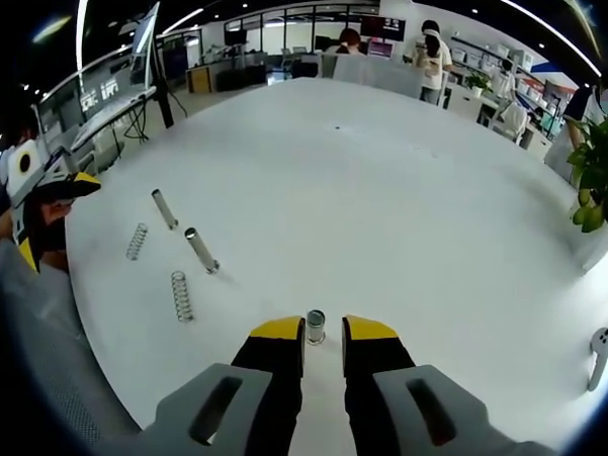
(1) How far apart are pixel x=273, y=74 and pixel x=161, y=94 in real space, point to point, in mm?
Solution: Around 4661 millimetres, point to point.
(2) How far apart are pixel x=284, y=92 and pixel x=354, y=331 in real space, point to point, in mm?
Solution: Around 843 millimetres, point to point.
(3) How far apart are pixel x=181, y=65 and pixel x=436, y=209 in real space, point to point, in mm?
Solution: Around 6176 millimetres, point to point.
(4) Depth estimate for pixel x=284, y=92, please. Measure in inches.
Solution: About 27.7 inches from the camera.
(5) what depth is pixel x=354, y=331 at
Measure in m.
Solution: Estimated at 0.090 metres.
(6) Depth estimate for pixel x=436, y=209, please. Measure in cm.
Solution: Somewhere near 26.5 centimetres.
